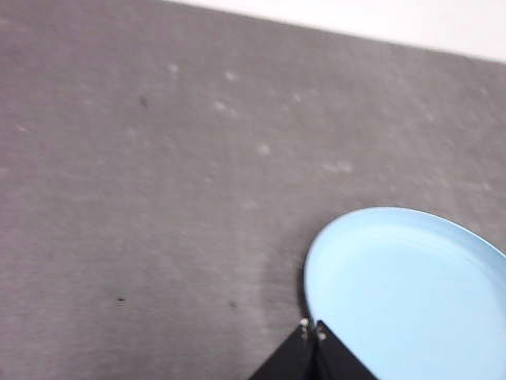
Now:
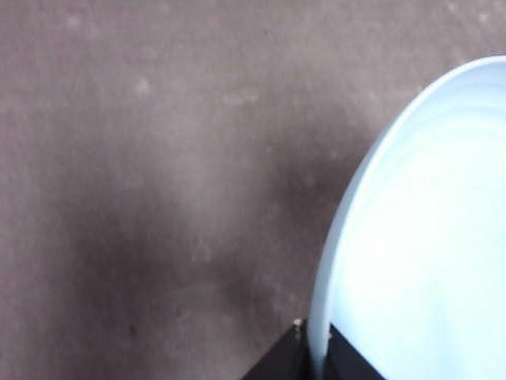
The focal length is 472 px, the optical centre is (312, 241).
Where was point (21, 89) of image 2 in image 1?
[175, 136]
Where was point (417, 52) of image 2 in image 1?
[484, 162]
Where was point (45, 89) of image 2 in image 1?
[192, 139]
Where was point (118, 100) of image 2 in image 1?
[244, 154]
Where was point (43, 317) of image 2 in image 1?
[164, 281]
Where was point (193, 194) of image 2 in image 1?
[294, 221]
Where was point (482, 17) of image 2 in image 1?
out of view
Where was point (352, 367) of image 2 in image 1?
on the gripper
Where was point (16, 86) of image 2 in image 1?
[172, 133]
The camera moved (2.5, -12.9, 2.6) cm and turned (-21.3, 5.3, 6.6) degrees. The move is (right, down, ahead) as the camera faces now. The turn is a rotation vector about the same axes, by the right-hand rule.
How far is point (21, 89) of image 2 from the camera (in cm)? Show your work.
Match in image 1: (175, 136)
Lens distortion: small
With the camera's turn undone = (175, 136) rotated by (21.3, -5.3, -6.6) degrees = (72, -59)
Disparity in y = -59 - 89 = -148 px
Pixels from centre = -59 - 241 = -300 px
Depth = (focal length * move down - pixels from centre * move ahead) / disparity = (472 * (-12.9) - (-300) * 2.6) / (-148) = (-6088.8 - (-780)) / (-148) = -5308.8 / (-148) = 35.9 cm
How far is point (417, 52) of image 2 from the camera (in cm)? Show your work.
Match in image 1: (484, 162)
Lens distortion: small
With the camera's turn undone = (484, 162) rotated by (21.3, -5.3, -6.6) degrees = (436, -55)
Disparity in y = -55 - 52 = -107 px
Pixels from centre = -55 - 241 = -296 px
Depth = (focal length * move down - pixels from centre * move ahead) / disparity = (472 * (-12.9) - (-296) * 2.6) / (-107) = (-6088.8 - (-769.6)) / (-107) = -5319.2 / (-107) = 49.7 cm
